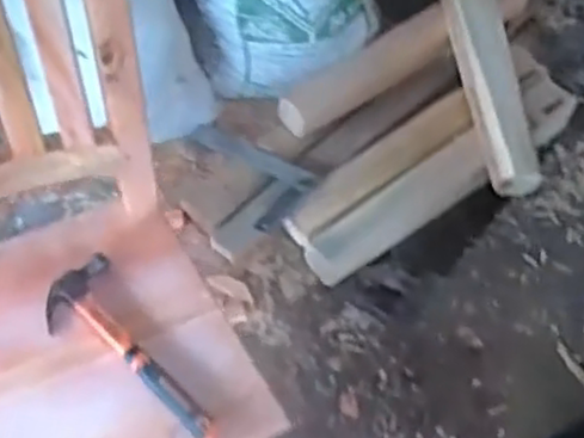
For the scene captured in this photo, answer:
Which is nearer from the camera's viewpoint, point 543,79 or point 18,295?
point 18,295

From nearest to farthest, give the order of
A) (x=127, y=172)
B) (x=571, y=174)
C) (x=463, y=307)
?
(x=127, y=172), (x=463, y=307), (x=571, y=174)

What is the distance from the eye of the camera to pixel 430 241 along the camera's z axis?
1776 mm

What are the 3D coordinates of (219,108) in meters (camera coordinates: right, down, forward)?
(-0.177, -0.268, 1.979)

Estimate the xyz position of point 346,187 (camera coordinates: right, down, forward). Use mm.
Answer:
(113, -66, 1748)

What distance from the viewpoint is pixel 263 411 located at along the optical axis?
108.7 cm

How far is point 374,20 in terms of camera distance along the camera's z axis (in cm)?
188.4

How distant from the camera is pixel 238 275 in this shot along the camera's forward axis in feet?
5.594

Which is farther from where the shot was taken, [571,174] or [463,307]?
[571,174]

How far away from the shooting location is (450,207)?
1.825m

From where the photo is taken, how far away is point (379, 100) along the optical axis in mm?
1864

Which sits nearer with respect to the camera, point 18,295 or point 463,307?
point 18,295

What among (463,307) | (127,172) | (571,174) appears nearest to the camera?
(127,172)

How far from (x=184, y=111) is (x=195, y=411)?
0.898 meters

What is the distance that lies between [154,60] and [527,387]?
98.0cm

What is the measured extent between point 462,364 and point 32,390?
2.789 feet

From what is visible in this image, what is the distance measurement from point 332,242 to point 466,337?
31.8 cm

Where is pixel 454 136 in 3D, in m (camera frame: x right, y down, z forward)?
(0.353, -0.182, 1.828)

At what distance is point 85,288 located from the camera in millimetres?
1156

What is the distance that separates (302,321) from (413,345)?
8.59 inches

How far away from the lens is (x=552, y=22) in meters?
2.170

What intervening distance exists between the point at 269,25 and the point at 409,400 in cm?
80.4

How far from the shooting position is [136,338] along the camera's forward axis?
1116 millimetres
